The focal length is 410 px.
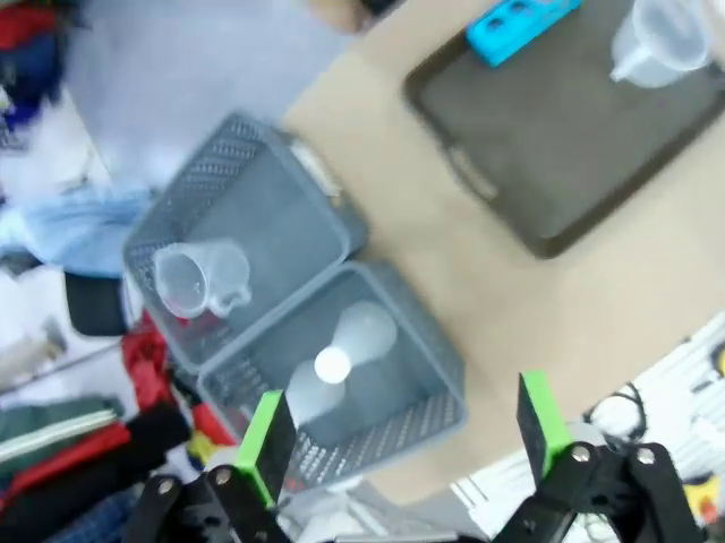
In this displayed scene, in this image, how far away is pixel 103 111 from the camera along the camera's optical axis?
70.39 inches

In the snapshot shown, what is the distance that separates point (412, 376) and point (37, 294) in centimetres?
296.9

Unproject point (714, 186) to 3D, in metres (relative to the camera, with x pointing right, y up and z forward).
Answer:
(0.461, 0.123, 0.396)

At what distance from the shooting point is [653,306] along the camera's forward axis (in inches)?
17.91

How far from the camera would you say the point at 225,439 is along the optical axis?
1.564 m

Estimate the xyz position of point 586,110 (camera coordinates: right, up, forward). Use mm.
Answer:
(271, 208, 431)

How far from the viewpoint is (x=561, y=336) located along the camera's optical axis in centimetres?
50.2

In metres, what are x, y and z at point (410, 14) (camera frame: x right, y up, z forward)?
(0.058, 0.353, 0.469)

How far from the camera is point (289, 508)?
1.859 metres

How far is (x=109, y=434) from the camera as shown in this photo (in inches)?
42.49

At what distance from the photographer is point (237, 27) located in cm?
147.9

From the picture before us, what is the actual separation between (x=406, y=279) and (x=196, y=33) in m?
1.714

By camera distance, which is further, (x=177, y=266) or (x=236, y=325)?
(x=236, y=325)

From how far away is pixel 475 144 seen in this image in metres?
0.483

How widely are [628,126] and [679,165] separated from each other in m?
0.089

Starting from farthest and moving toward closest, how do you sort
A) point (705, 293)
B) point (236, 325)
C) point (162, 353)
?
point (162, 353)
point (236, 325)
point (705, 293)

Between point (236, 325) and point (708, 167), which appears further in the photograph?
point (236, 325)

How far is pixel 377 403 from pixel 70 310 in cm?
159.7

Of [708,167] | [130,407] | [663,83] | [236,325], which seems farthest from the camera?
[130,407]

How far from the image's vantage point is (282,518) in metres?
1.846

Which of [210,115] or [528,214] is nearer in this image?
[528,214]

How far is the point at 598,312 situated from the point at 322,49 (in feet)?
4.553

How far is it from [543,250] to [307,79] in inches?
51.05
